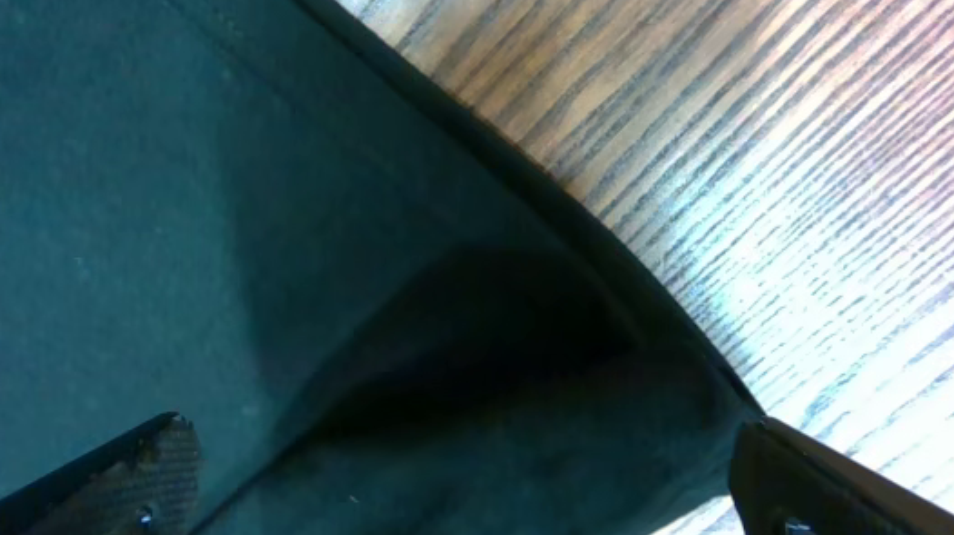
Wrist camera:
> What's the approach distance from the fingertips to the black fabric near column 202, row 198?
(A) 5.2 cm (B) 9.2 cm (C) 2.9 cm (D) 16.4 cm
A
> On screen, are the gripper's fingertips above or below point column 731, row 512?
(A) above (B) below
A
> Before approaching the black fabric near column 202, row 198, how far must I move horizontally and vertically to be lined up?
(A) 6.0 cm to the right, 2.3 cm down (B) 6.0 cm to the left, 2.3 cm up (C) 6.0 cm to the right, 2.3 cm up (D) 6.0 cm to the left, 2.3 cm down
B
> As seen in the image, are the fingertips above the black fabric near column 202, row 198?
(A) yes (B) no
B
